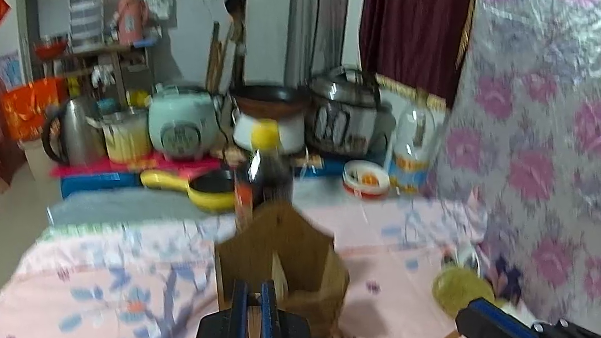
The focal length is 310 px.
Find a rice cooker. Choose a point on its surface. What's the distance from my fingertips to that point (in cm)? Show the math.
Where the fingertips would meet: pixel (254, 292), depth ≈ 13.1 cm
Rice cooker: pixel (183, 129), depth ≈ 85.6 cm
Ahead = object depth - fingertip depth = 85.6 - 13.1 = 72.5 cm
Right of the fingertips ≈ -20.2 cm
Down from the fingertips ≈ -26.6 cm
Straight-line distance = √(ahead² + right² + down²) = √(72.5² + (-20.2)² + (-26.6)²) = 79.8 cm
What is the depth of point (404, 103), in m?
0.900
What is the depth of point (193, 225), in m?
0.626
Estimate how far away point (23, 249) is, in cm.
121.3
